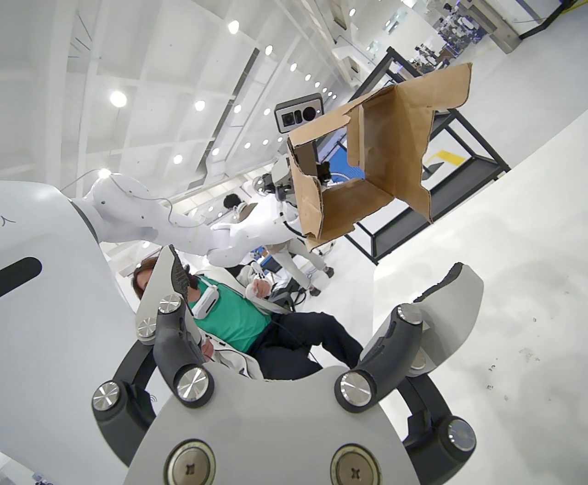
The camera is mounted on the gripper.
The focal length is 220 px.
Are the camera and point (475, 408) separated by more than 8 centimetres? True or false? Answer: True
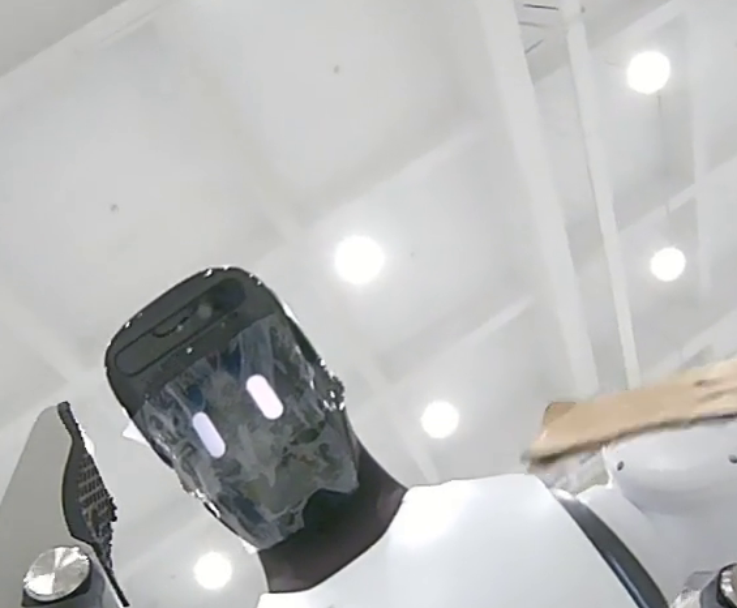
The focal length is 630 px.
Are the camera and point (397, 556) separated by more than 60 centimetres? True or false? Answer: False
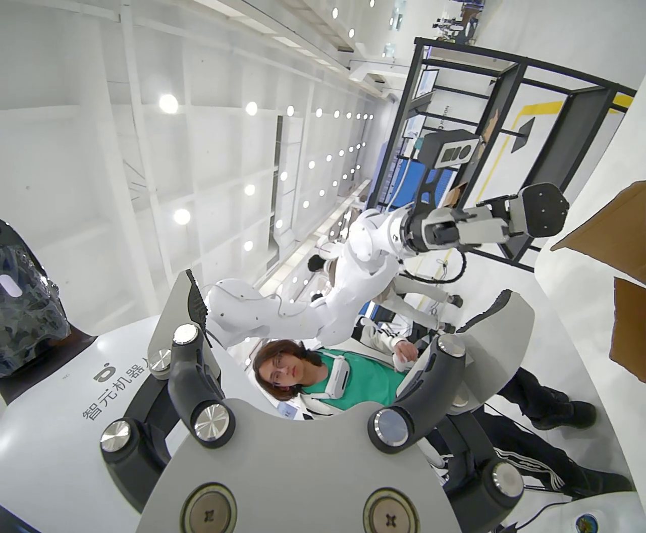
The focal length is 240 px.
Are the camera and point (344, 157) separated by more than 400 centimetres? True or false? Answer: True
